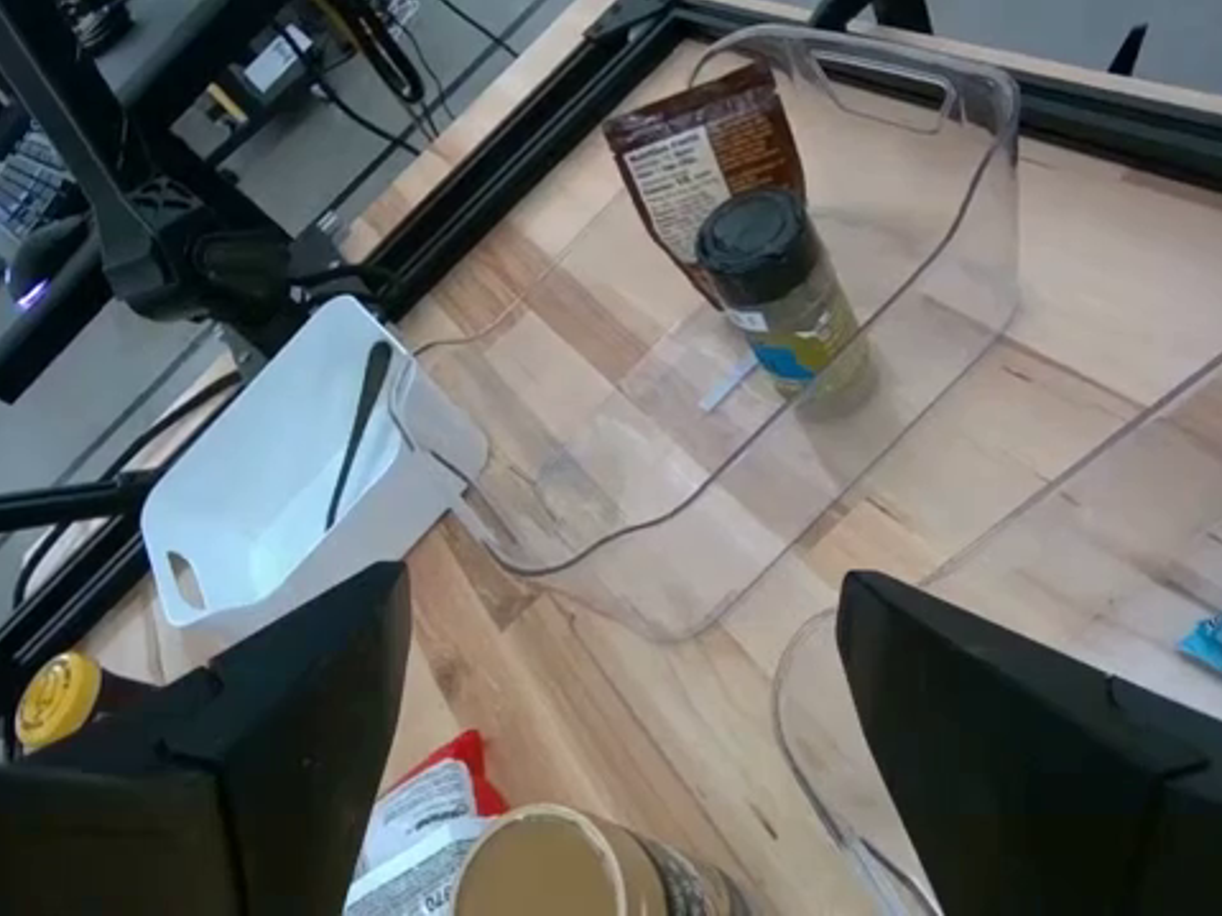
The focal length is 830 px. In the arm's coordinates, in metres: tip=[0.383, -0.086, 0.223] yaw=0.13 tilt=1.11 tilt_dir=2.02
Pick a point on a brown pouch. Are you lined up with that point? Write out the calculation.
Brown pouch: at (684, 151)
Spot straight below the gripper: (969, 895)
Error right in the image ≈ -0.019 m
Error up in the image ≈ 0.285 m
Image right, in the arm's axes = (cos(yaw), sin(yaw)) = (cos(0.13), sin(0.13)) = (0.992, 0.130)
Image up, in the arm's axes = (-sin(yaw), cos(yaw)) = (-0.130, 0.992)
Move = error right * image right + error up * image up = -0.019 * (0.992, 0.130) + 0.285 * (-0.130, 0.992) = (-0.056, 0.280) m
New position = tip + move = (0.383, -0.086) + (-0.056, 0.280) = (0.327, 0.194) m
Distance to move = sqrt((-0.056)^2 + 0.280^2) = 0.286 m
Lined up (within 0.02 m)? 0.286 >= 0.02, so no
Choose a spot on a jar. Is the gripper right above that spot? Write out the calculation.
Jar: at (779, 289)
Spot straight below the gripper: (969, 895)
Error right in the image ≈ 0.003 m
Error up in the image ≈ 0.196 m
Image right, in the arm's axes = (cos(yaw), sin(yaw)) = (cos(0.13), sin(0.13)) = (0.992, 0.130)
Image up, in the arm's axes = (-sin(yaw), cos(yaw)) = (-0.130, 0.992)
Move = error right * image right + error up * image up = 0.003 * (0.992, 0.130) + 0.196 * (-0.130, 0.992) = (-0.023, 0.195) m
New position = tip + move = (0.383, -0.086) + (-0.023, 0.195) = (0.360, 0.109) m
Distance to move = sqrt((-0.023)^2 + 0.195^2) = 0.196 m
Lined up (within 0.02 m)? 0.196 >= 0.02, so no
